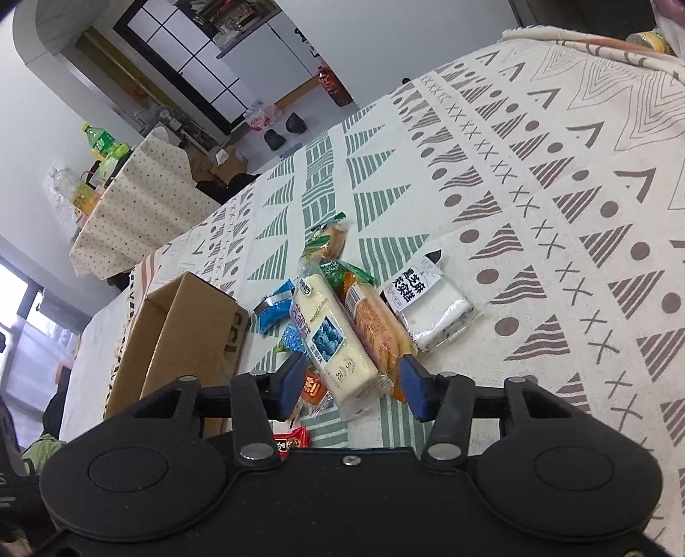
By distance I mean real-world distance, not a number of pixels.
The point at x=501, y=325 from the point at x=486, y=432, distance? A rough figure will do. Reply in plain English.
The real-world distance between the point at x=501, y=325 and the point at x=486, y=432 is approximately 76 mm.
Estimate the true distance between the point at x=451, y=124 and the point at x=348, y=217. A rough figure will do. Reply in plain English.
A string stretched from the point at x=451, y=124 to the point at x=348, y=217 would measure 177 mm.
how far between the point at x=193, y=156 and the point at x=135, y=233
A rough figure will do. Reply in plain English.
Measured point to point, the point at x=193, y=156 and the point at x=135, y=233 are 1563 mm apart.
